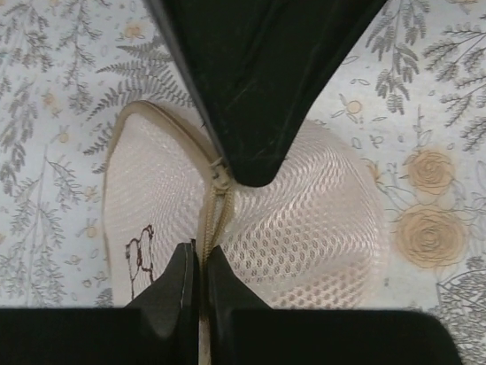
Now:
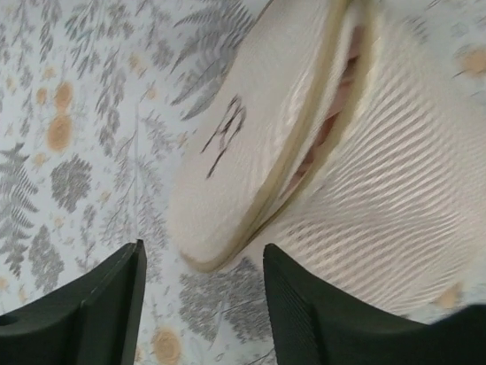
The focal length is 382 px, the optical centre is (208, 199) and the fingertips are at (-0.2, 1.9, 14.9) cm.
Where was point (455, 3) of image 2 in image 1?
[356, 118]
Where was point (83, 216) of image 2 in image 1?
out of view
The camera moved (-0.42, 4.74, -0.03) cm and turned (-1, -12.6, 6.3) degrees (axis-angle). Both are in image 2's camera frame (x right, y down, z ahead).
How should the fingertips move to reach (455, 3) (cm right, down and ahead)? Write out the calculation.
Match in image 1: (356, 118)
Lens distortion: small
Without the rotation = (356, 118) rotated by (1, 12.6, -6.3) degrees = (452, 78)
Parallax in y = 78 - 3 = 75 px
Pixels from centre = 78 - 199 = -121 px
Depth = (focal length · move down - pixels from centre · move ahead) / parallax = (382 · 4.74 - (-121) · (-0.03)) / 75 = (1810.68 - 3.63) / 75 = 1807.05 / 75 = 24.1 cm
Right of the camera ≈ 15.8 cm
Down from the camera ≈ -12.6 cm
From the fingertips = (right, down, depth) - fingertips = (15.8, -12.6, 24.1) - (-0.2, 1.9, 14.9) = (16.0, -14.5, 9.2) cm
Between the fingers? no
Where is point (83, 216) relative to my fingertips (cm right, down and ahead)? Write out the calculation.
Match in image 1: out of view, so can't triangulate
Depth by eye ≈ 38.2 cm
Right of the camera = (x - centre x) · depth / focal length = (83 - 208) · 38.2 / 382 = -12.5 cm
Down from the camera = (y - centre y) · depth / focal length = (216 - 199) · 38.2 / 382 = 1.7 cm
From the fingertips = (right, down, depth) - fingertips = (-12.5, 1.7, 38.2) - (-0.2, 1.9, 14.9) = (-12.3, -0.2, 23.3) cm
Between the fingers? no
